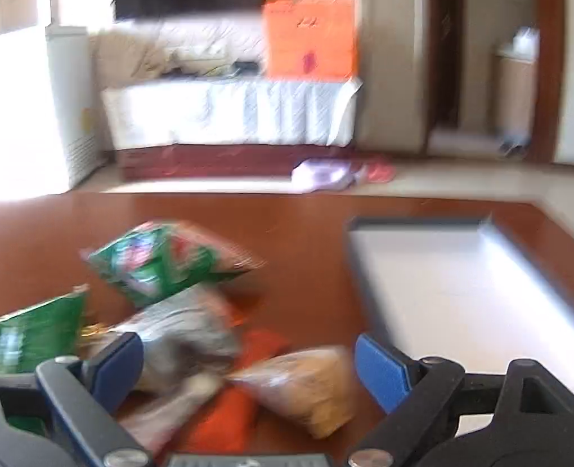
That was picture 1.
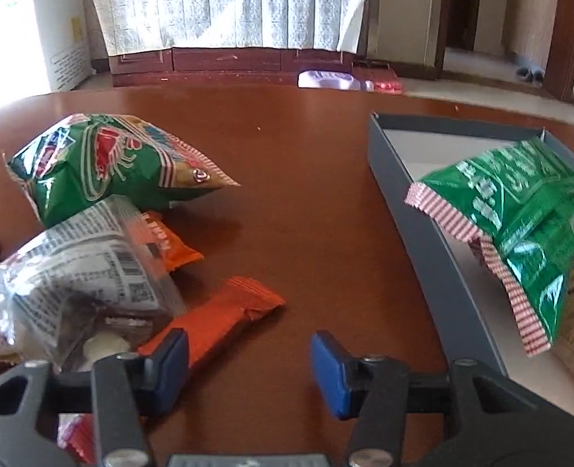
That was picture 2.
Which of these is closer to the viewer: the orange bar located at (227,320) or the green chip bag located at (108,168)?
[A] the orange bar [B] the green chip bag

A

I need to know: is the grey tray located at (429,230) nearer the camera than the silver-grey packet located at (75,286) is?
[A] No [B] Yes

A

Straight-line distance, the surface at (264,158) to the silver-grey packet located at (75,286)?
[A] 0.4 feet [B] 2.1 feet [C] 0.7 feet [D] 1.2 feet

C

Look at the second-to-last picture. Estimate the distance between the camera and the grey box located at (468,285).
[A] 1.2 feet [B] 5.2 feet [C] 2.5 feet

A

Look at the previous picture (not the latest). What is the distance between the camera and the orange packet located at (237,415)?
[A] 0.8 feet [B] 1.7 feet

A

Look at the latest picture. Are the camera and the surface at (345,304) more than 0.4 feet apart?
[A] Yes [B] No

A

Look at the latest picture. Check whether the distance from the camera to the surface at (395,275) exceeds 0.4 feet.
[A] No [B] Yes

B

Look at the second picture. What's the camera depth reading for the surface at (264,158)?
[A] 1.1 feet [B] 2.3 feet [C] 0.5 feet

A

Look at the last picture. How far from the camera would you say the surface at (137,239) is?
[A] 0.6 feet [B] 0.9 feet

A

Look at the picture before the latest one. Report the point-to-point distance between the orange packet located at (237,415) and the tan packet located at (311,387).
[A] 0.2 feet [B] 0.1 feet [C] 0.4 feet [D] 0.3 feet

A

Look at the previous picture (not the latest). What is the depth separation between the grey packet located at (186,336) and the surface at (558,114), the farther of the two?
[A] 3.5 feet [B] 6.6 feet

B

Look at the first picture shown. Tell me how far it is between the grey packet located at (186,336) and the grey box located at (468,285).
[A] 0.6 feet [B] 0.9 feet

B

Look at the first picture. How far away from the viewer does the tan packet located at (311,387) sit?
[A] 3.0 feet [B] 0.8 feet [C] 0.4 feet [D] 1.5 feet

B

